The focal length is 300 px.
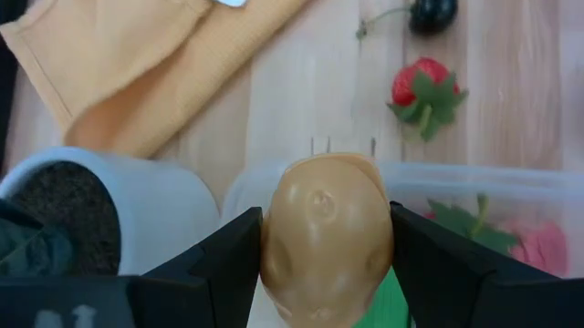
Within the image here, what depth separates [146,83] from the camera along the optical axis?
7.95 inches

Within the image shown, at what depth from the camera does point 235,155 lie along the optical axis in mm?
194

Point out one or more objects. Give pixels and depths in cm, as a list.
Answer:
- plant pot (100, 205): 13.1 cm
- tupperware (511, 196): 15.0 cm
- strawberry (423, 93): 14.0 cm

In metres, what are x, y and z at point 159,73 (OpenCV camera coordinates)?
(-0.094, -0.065, 0.203)

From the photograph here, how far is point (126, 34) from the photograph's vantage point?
0.205 metres

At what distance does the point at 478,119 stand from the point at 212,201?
0.165m

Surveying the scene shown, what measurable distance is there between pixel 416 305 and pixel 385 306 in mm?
45

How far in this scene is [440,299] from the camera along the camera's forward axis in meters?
0.072

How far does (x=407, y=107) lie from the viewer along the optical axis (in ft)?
0.489

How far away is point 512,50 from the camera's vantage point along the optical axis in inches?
6.17

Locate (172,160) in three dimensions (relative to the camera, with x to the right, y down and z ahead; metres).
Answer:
(-0.086, -0.005, 0.207)

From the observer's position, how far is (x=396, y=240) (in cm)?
9.5

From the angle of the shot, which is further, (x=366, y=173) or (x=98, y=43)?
(x=98, y=43)

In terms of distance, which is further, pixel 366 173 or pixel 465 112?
pixel 465 112

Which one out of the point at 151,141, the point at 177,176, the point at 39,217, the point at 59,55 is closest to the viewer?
the point at 39,217

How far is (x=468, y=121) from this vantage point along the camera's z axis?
0.522 feet

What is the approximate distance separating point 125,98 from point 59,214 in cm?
9.1

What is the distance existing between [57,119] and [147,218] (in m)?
0.160
